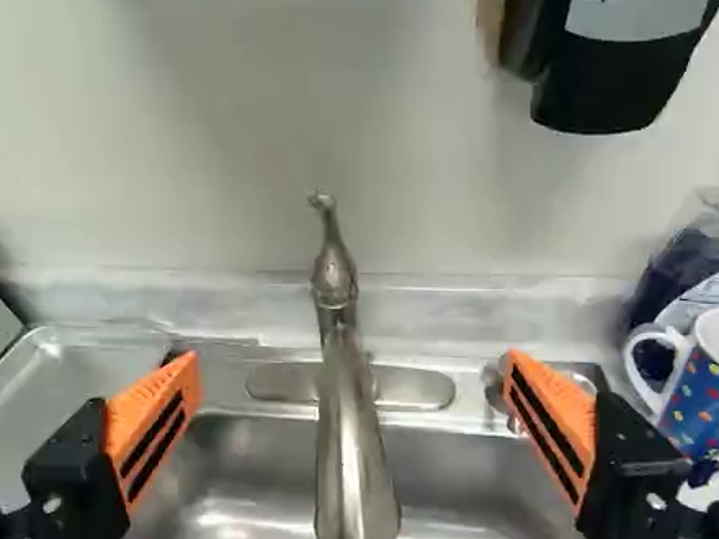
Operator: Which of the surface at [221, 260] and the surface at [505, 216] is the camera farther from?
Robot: the surface at [221, 260]
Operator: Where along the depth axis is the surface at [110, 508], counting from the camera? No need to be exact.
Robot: 11 cm
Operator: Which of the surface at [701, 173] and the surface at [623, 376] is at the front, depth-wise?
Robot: the surface at [701, 173]
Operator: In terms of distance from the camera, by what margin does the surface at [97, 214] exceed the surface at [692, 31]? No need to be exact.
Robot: 25 cm
